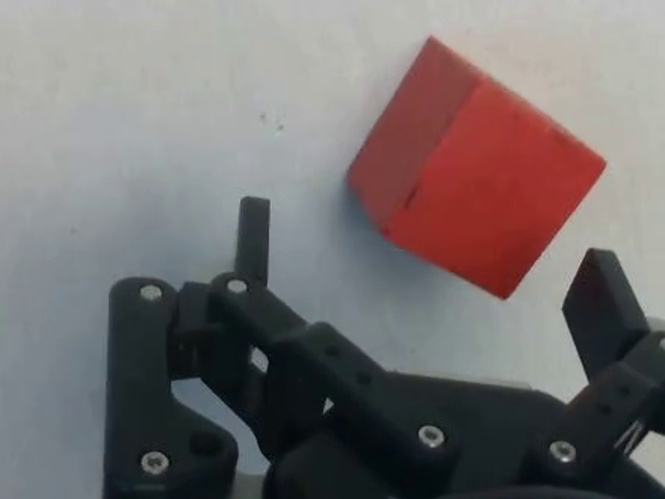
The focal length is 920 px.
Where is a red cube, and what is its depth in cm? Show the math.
Pixel: (466, 176)
Edges: (413, 253), (519, 99)
Size in pixels = sqrt((519 - 413)^2 + (253 - 99)^2) = 187 px
Real size: about 4.9 cm
Depth = focal length * real size / size in pixels = 920 * 4.9 / 187 = 24.1 cm
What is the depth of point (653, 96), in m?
0.308
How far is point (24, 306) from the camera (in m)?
0.306
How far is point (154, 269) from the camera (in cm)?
30.7
